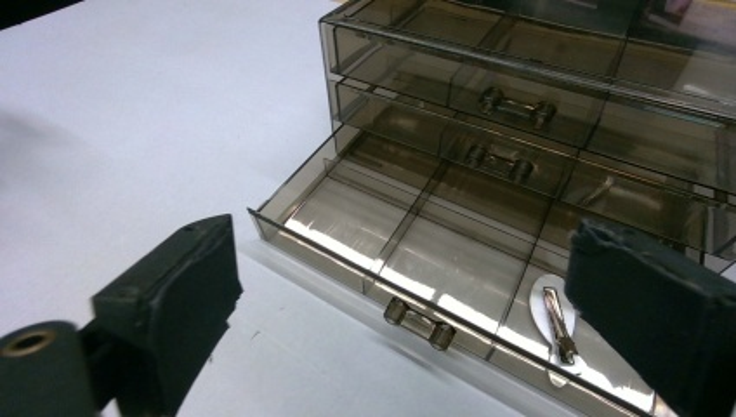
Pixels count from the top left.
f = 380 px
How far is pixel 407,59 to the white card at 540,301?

0.150 m.

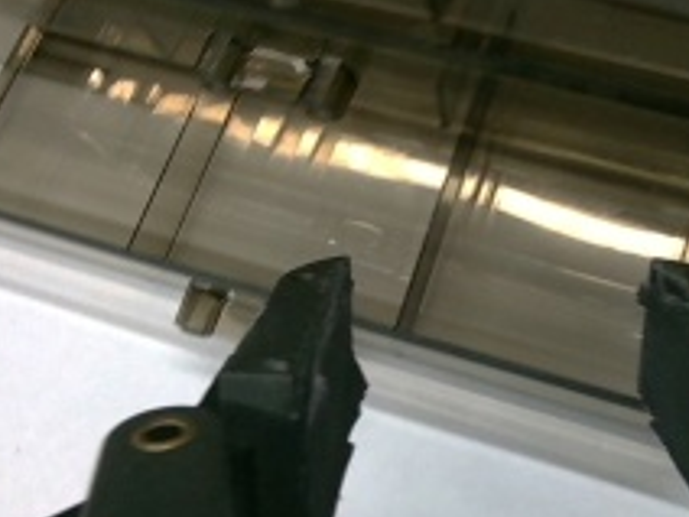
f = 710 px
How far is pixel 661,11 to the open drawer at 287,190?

0.121 m.

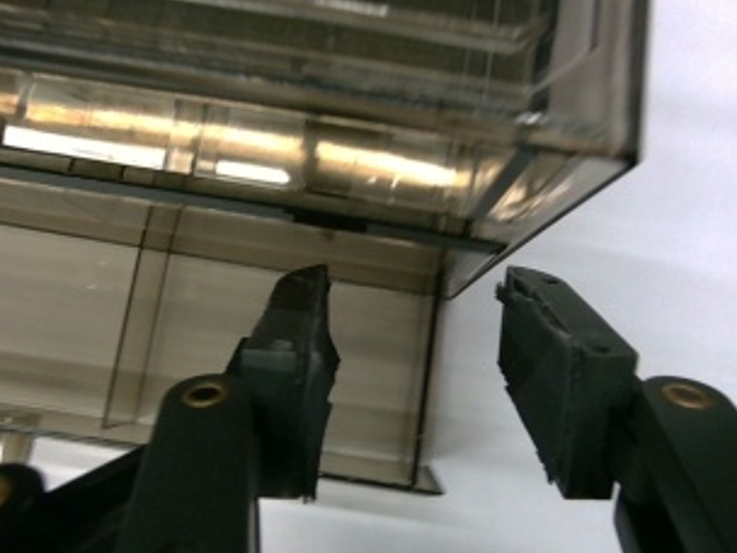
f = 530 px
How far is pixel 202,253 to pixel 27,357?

0.057 m.

